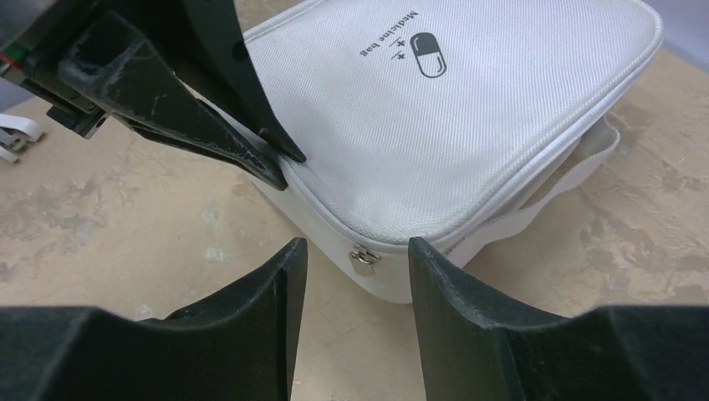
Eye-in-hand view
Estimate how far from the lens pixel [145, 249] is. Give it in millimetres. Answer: 311 mm
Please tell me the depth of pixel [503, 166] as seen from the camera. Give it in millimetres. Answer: 184 mm
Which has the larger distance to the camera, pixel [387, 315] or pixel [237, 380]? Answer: Pixel [387, 315]
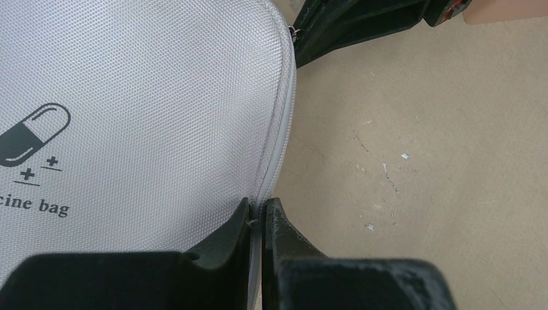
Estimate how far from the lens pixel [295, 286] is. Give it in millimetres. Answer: 32 mm
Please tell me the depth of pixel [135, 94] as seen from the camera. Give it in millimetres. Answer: 150 mm
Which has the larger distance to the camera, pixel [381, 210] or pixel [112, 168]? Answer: Pixel [381, 210]
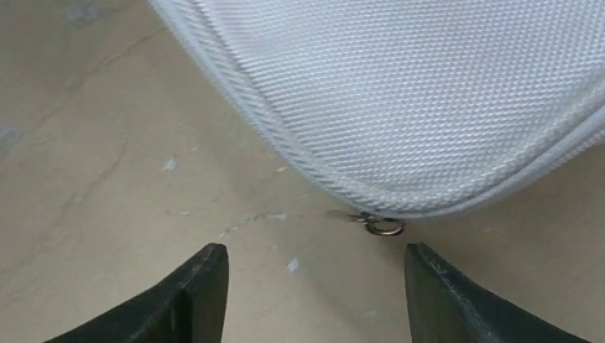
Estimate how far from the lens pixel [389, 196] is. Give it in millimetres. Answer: 129 mm
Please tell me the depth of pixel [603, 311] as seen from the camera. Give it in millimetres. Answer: 204 mm
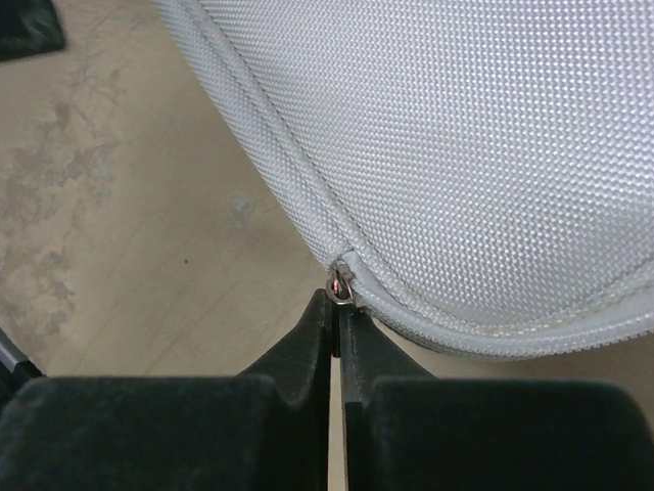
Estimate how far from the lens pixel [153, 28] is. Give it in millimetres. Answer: 260 mm
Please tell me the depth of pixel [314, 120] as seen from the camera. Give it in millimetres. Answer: 125 mm
